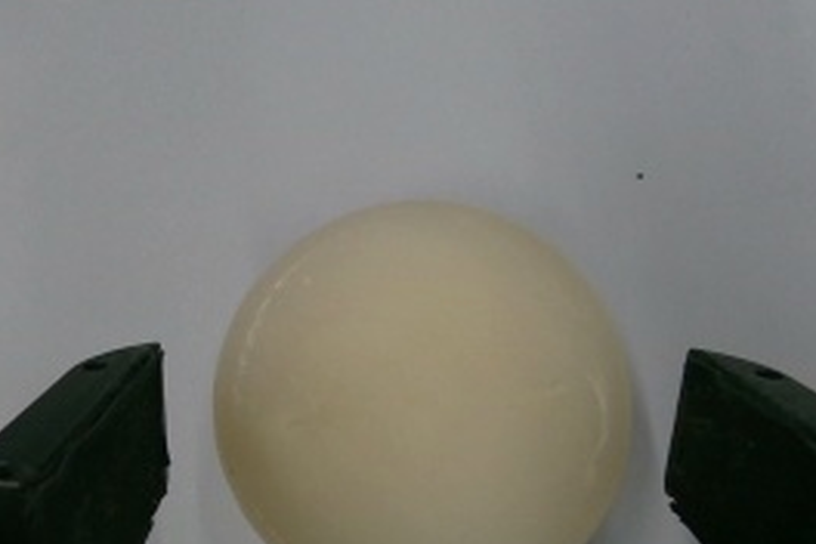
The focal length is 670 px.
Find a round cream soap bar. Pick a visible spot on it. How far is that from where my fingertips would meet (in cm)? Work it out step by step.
Where the fingertips would meet: pixel (404, 369), depth ≈ 11.2 cm
Round cream soap bar: pixel (421, 378), depth ≈ 9.8 cm
Forward = object depth - fingertip depth = 9.8 - 11.2 = -1.4 cm
Right of the fingertips ≈ 0.1 cm
Down from the fingertips ≈ 0.0 cm
Distance = sqrt(forward^2 + right^2 + down^2) = sqrt((-1.4)^2 + 0.1^2 + 0.0^2) = 1.4 cm
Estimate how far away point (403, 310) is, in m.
0.10
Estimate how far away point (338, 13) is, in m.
0.15
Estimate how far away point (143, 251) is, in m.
0.15
